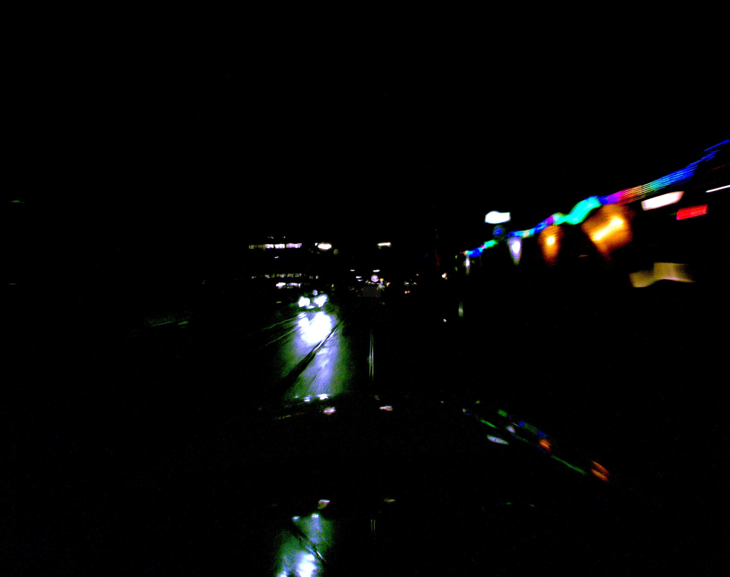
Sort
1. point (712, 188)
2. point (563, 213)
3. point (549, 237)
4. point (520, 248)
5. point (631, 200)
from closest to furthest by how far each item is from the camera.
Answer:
point (712, 188) → point (631, 200) → point (563, 213) → point (549, 237) → point (520, 248)

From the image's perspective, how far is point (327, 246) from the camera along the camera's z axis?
38.8 m

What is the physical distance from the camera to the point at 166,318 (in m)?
11.3

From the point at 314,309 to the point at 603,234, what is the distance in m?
17.8

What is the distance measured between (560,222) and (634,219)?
4.32m

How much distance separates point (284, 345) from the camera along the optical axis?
755 centimetres

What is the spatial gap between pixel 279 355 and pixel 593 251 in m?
15.1

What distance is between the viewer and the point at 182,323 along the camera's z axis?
39.8 feet

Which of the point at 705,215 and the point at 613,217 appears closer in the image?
the point at 705,215

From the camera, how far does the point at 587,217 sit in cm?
1331

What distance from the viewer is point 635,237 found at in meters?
11.0

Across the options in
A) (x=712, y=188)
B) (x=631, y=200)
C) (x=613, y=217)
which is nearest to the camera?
(x=712, y=188)

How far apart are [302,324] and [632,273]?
1400 centimetres

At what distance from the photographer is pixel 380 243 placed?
3843cm

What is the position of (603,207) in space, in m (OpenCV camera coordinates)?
(10.45, -3.49, 12.22)

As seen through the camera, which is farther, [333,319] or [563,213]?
[563,213]

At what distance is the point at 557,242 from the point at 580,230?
57.5 inches

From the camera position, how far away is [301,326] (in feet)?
37.0

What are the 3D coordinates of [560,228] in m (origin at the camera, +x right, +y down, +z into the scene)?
(10.58, -3.23, 15.18)

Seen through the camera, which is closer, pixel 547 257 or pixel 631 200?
pixel 631 200

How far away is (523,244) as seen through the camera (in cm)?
1887

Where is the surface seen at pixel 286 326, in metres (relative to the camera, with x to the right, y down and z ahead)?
(-3.68, 1.69, 11.92)

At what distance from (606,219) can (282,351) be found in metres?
14.6
